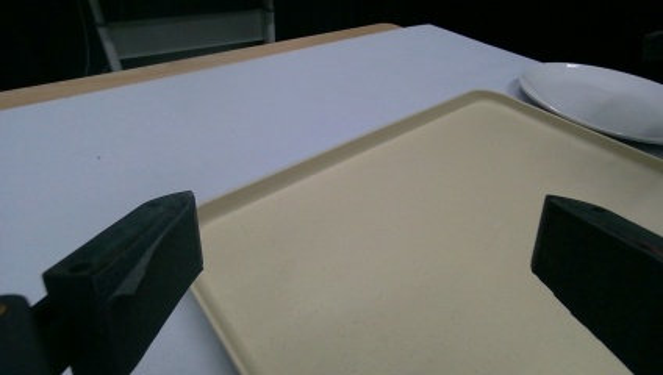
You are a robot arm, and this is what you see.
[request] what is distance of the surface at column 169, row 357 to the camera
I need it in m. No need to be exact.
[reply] 0.16 meters
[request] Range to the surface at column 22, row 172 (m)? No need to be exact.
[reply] 0.25 meters
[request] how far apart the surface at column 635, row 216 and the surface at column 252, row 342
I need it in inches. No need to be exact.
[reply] 12 inches
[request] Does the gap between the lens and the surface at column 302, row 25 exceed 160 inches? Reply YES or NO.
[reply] NO
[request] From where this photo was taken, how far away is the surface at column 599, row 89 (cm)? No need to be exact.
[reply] 44 centimeters
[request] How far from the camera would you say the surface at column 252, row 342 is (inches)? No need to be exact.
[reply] 7 inches
